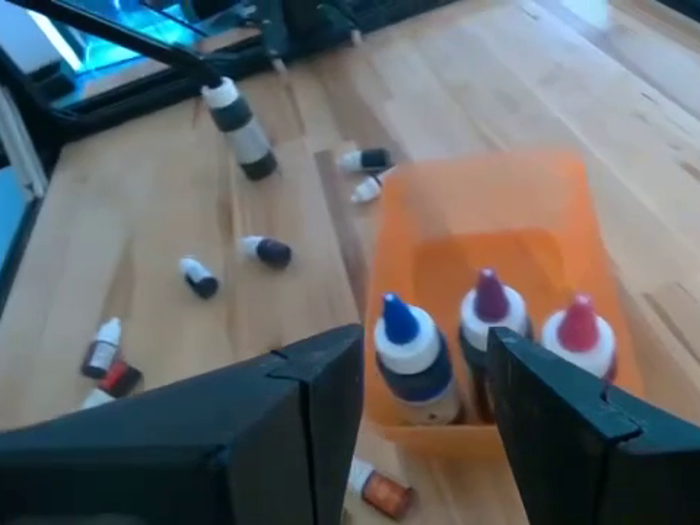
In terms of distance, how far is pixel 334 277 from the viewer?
14.16 inches

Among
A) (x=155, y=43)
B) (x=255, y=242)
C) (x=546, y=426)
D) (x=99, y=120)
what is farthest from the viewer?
(x=99, y=120)

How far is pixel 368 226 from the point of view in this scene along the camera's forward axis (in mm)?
384

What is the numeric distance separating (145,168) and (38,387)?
26.2 centimetres

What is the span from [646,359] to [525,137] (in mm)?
220

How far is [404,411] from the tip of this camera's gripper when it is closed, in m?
0.134

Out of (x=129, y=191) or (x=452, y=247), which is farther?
(x=129, y=191)

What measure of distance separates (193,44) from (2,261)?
0.406 m

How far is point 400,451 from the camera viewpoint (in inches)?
10.40

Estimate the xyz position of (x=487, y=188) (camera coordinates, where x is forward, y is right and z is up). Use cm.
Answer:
(31.5, 9.4, 5.0)

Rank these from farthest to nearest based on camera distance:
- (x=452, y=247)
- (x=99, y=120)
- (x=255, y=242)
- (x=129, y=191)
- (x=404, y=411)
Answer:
(x=99, y=120)
(x=129, y=191)
(x=255, y=242)
(x=452, y=247)
(x=404, y=411)

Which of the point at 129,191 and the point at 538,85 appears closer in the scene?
the point at 538,85

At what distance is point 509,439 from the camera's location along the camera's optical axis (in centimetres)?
8.9

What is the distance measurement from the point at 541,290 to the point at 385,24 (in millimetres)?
459

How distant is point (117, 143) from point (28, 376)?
1.061 ft

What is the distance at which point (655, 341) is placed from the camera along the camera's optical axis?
0.257m

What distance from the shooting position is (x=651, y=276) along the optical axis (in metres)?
0.283

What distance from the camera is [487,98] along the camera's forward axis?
44.9 cm

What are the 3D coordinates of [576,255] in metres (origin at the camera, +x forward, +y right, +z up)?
(0.307, 0.153, 0.004)

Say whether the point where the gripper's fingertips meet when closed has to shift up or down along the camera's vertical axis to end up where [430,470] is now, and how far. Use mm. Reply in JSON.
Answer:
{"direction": "down", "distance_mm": 94}

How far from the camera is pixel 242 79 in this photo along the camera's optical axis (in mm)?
623

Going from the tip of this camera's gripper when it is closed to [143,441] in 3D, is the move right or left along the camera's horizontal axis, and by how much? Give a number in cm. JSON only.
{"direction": "left", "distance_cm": 4.0}

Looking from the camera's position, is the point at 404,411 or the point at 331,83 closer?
the point at 404,411

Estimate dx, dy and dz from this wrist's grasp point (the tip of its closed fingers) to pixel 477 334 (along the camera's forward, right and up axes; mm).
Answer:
(84, 34, -11)

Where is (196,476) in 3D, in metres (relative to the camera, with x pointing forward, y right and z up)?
(0.036, -0.011, -0.016)

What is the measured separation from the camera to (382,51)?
22.37 inches

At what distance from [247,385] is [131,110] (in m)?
0.657
